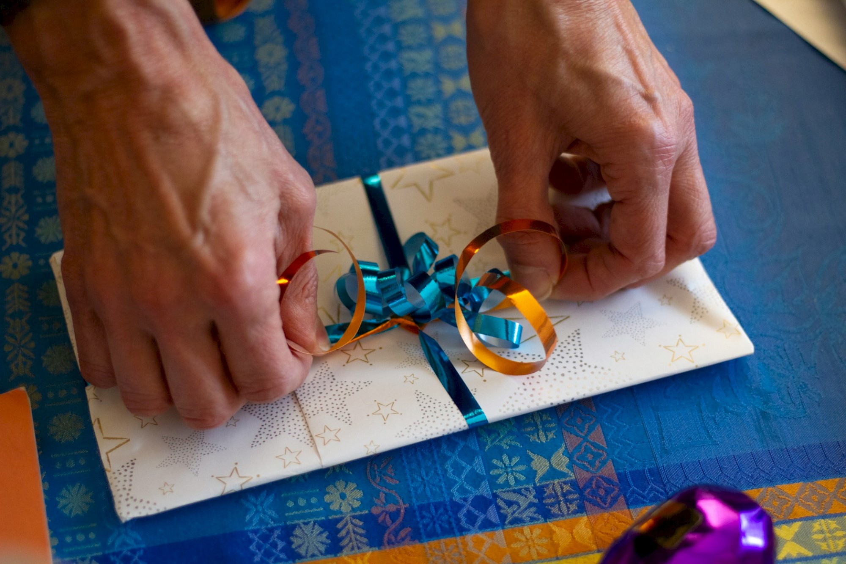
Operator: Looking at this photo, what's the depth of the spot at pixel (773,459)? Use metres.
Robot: 0.345m
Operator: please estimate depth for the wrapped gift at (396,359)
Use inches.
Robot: 14.0in
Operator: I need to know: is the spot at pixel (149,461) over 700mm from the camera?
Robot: no
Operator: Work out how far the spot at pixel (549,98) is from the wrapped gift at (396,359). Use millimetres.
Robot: 117mm
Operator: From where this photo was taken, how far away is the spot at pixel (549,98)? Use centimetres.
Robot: 33.8cm
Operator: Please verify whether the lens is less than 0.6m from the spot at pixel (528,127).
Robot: yes
